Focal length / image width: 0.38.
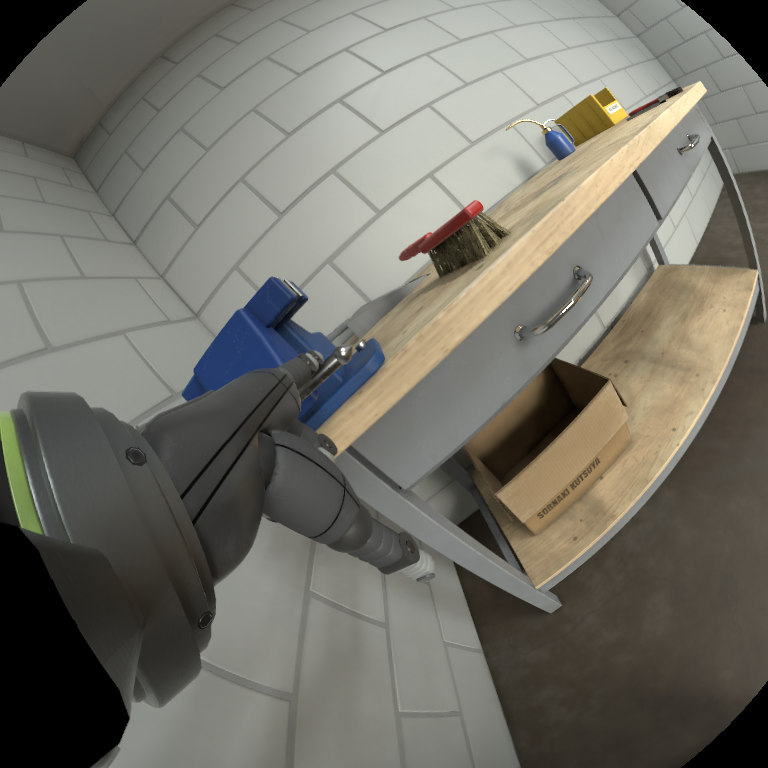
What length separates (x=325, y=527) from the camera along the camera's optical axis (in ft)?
0.251

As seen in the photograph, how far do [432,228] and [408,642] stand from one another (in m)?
1.160

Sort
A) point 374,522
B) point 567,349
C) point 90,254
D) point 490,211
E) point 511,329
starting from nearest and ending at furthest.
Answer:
point 374,522 < point 511,329 < point 90,254 < point 490,211 < point 567,349

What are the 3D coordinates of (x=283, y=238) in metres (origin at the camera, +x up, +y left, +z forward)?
(0.462, 0.319, 0.814)

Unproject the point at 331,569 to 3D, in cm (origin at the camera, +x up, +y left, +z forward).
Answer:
(-40.9, 11.6, 54.8)

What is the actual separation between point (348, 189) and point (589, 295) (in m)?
0.785

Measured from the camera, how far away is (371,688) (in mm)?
325

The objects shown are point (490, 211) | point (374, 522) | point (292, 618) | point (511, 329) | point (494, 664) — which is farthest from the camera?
point (490, 211)

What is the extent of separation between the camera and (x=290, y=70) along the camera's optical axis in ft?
1.975

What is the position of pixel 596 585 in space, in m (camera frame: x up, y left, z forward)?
(-0.584, -0.616, 0.544)

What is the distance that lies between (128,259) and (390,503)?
110.3 cm

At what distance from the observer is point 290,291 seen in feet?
0.731

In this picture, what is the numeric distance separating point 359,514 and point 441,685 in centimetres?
74.8

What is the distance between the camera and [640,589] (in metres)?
0.424

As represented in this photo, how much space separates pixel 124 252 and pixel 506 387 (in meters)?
1.204

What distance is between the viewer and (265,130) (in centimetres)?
68.5

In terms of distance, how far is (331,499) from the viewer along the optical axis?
7.7 centimetres

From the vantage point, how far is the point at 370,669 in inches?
14.46

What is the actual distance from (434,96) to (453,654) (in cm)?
178.5

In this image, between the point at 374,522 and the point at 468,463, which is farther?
the point at 468,463

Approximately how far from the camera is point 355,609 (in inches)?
19.33

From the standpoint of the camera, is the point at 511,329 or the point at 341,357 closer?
the point at 341,357

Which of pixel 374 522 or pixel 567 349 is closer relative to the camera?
pixel 374 522
